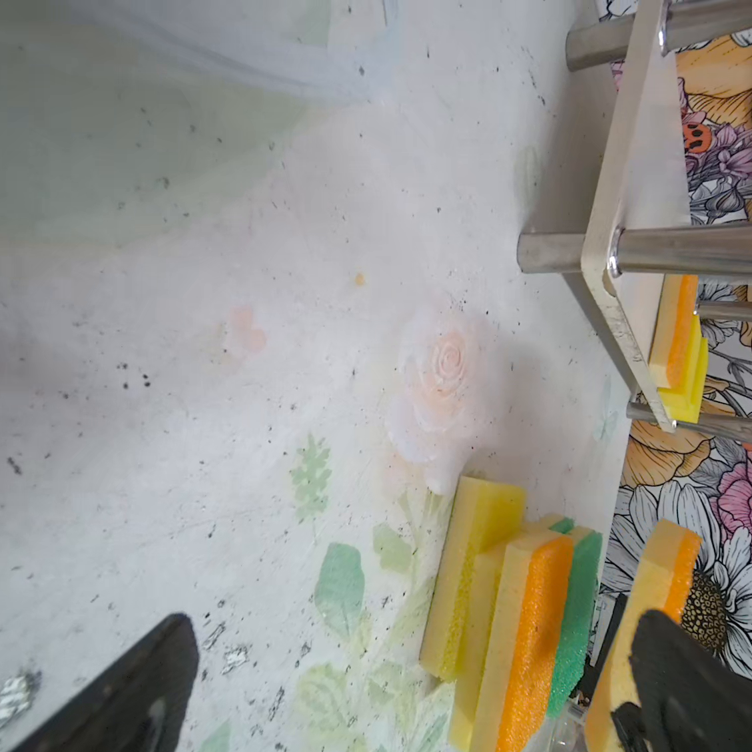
How far would the fingers have to move in a straight line to touch the yellow sponge at <489, 506> (centimetres)? Answer in a sentence.
Answer:
The yellow sponge at <489, 506> lies roughly 19.6 cm from the fingertips.
